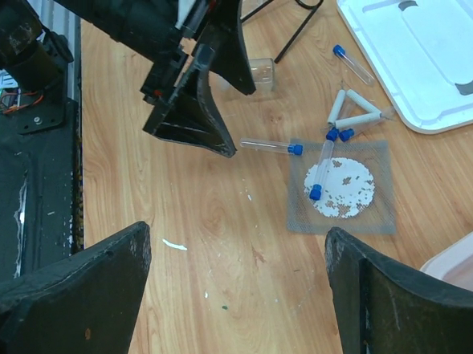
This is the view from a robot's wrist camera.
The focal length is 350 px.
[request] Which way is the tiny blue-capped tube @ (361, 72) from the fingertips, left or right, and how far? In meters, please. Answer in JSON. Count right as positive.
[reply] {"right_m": 0.163}
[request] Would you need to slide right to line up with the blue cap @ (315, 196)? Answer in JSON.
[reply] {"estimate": true}
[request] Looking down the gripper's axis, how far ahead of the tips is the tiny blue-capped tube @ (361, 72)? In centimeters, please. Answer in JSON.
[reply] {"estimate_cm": 36.5}
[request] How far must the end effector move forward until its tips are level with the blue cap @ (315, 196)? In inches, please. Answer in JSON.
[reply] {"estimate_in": 6.9}
